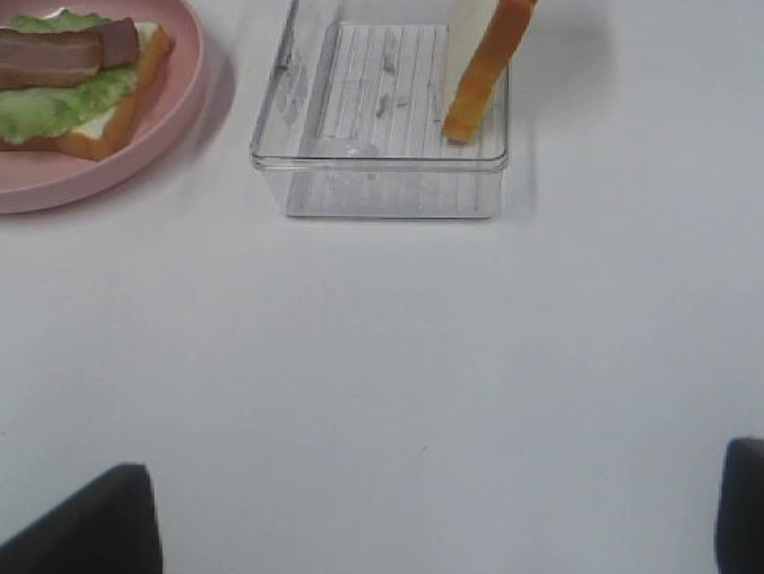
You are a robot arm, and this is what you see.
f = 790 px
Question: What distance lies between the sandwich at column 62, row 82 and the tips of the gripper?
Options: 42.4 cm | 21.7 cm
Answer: 42.4 cm

